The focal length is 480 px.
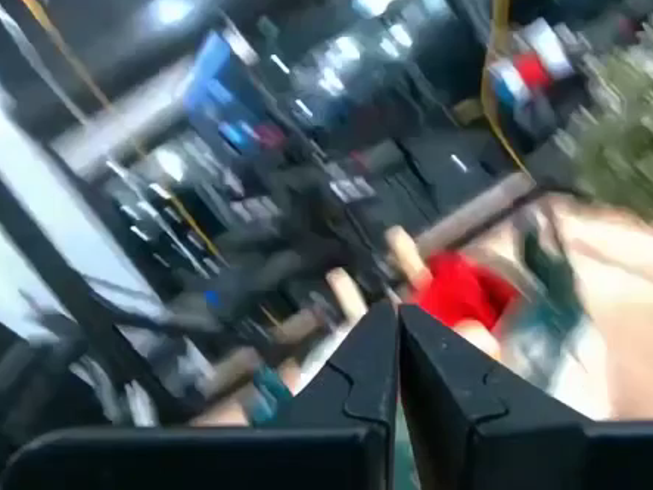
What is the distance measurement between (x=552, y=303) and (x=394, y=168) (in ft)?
12.382

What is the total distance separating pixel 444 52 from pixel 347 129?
0.987 m

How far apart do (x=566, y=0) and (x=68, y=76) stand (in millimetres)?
3584

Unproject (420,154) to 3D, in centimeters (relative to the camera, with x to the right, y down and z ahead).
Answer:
(79.3, -75.9, 394.6)

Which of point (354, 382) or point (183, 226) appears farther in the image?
point (183, 226)

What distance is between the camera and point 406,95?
12.525ft

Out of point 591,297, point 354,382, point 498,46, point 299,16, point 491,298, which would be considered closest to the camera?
point 354,382

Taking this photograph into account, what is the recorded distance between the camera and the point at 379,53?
12.244ft

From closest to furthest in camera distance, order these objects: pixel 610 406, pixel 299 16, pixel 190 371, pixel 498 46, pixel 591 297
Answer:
pixel 610 406
pixel 591 297
pixel 190 371
pixel 498 46
pixel 299 16

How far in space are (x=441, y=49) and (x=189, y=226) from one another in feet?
7.921

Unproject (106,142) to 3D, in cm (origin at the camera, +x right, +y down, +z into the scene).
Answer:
(-168.3, -79.0, 375.3)

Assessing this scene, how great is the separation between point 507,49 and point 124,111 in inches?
113.85

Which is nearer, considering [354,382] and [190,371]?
[354,382]

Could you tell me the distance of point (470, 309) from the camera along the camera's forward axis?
1.006ft

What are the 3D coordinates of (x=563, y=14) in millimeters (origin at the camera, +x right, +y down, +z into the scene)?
(1624, -1579, 3126)

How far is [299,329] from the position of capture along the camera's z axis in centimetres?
83.7

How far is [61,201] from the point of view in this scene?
11.887 feet

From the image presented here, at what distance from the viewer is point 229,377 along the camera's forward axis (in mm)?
835

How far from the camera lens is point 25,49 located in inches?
138.86

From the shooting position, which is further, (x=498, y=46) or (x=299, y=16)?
(x=299, y=16)

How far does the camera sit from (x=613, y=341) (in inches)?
15.75

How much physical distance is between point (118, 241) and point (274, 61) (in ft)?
5.948

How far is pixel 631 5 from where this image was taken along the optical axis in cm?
302.1
